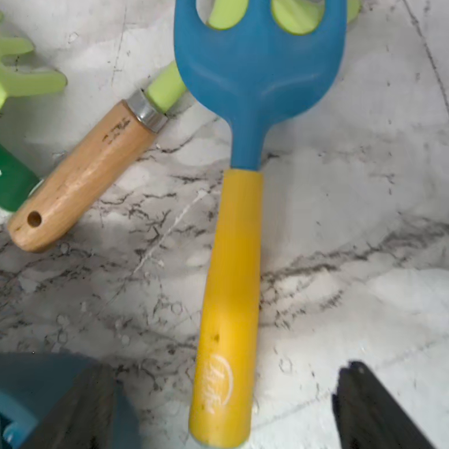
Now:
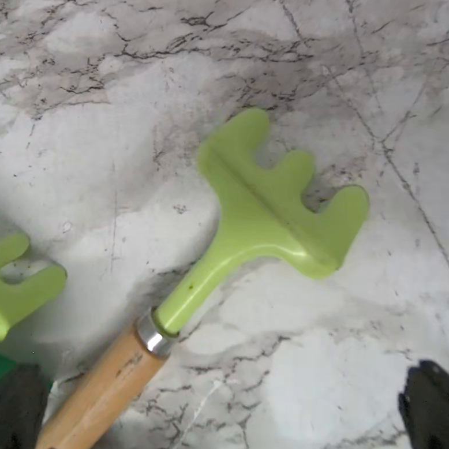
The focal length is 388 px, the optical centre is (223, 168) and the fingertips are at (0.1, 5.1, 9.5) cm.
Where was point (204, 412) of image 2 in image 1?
[185, 219]
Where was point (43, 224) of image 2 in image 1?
[50, 34]
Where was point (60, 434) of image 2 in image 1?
[43, 198]
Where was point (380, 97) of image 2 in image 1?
out of view
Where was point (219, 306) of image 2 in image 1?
[212, 123]
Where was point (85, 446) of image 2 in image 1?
[67, 217]
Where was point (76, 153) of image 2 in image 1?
out of view
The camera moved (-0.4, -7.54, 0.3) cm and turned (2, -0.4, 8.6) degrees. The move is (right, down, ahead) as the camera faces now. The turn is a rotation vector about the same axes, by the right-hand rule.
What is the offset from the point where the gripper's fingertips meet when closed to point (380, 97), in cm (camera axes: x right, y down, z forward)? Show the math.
Same point in image 1: out of view, so can't triangulate
Depth ~ 18.1 cm
Right of the camera ~ 7.3 cm
Down from the camera ~ -3.1 cm
From the fingertips = (right, down, depth) - fingertips = (7.3, -3.1, 18.1) - (0.1, 5.1, 9.5) = (7.2, -8.2, 8.6) cm
Between the fingers? no
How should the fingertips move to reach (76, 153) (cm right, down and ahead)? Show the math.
Same point in image 1: out of view, so can't triangulate
Depth ~ 21.2 cm
Right of the camera = (x - centre x) * depth / focal length = (76 - 223) * 21.2 / 388 = -8.0 cm
Down from the camera = (y - centre y) * depth / focal length = (153 - 168) * 21.2 / 388 = -0.8 cm
From the fingertips = (right, down, depth) - fingertips = (-8.0, -0.8, 21.2) - (0.1, 5.1, 9.5) = (-8.1, -5.9, 11.7) cm
Between the fingers? no
